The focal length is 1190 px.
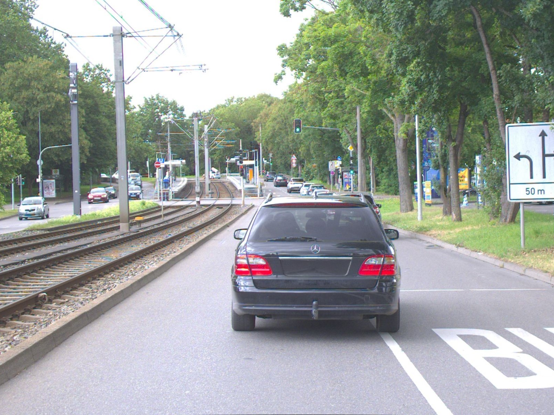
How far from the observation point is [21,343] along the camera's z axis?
435 inches

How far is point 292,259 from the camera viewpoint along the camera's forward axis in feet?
37.7

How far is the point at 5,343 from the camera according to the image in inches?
455

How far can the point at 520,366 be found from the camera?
10434mm

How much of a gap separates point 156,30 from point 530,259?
75.6 feet

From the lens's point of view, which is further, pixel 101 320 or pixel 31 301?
pixel 31 301

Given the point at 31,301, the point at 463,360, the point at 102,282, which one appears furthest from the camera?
the point at 102,282

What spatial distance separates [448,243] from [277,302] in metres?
21.6

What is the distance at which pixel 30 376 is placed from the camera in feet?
32.1

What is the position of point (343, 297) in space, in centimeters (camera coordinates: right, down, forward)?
(64, 87, 1142)

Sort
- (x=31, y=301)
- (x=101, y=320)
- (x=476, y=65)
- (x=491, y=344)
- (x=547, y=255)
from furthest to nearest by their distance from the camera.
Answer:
(x=476, y=65) → (x=547, y=255) → (x=31, y=301) → (x=101, y=320) → (x=491, y=344)

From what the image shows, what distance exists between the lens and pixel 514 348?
11696 mm

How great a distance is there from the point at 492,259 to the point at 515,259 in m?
1.93

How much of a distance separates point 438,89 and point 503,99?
3193 mm

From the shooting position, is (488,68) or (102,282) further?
(488,68)

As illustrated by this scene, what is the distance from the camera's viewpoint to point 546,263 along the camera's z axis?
858 inches

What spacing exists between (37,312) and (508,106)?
2115cm

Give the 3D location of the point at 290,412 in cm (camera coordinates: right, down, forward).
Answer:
(10, 144, 841)

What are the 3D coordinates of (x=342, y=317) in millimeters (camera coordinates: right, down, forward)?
(633, 1061, 11512)

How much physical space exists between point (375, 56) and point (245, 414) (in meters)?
32.1

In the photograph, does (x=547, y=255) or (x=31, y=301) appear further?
(x=547, y=255)

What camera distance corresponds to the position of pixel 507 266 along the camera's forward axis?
2370 cm

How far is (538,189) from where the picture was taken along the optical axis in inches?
966
